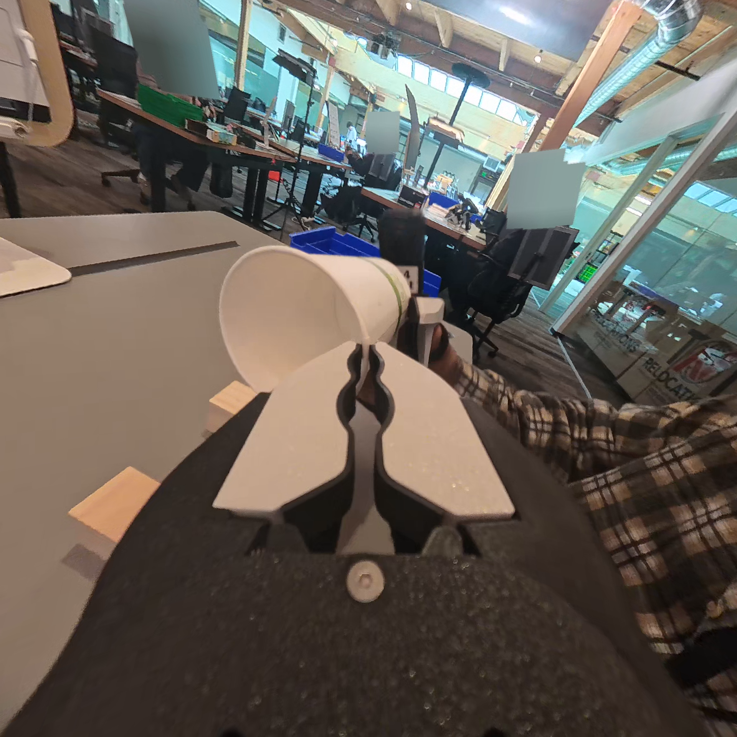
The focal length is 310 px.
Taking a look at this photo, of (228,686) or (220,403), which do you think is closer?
(228,686)

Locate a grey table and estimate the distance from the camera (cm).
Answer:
(119, 331), 36.4 cm

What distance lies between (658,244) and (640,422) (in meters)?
3.959

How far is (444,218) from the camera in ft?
6.633

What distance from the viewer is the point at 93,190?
2.448m

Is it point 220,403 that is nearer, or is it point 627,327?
point 220,403

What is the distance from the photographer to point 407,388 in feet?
0.321

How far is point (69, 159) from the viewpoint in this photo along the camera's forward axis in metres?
2.786

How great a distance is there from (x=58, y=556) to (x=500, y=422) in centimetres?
38.8

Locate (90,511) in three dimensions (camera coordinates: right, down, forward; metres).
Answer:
(-0.167, 0.086, 0.186)

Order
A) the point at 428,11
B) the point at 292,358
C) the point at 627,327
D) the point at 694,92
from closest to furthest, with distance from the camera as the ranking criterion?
1. the point at 292,358
2. the point at 627,327
3. the point at 694,92
4. the point at 428,11

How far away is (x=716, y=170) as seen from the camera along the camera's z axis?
2.789 metres

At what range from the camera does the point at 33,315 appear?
33.6 cm

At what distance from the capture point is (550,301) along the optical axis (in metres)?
4.820

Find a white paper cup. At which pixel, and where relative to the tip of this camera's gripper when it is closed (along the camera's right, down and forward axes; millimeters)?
(303,315), offset (-37, -21, 38)

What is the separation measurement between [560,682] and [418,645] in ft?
0.060

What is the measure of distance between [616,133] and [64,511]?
7166mm

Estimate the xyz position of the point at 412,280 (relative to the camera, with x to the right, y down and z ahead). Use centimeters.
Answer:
(4.6, -9.2, 32.2)

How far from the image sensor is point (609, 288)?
3.523m
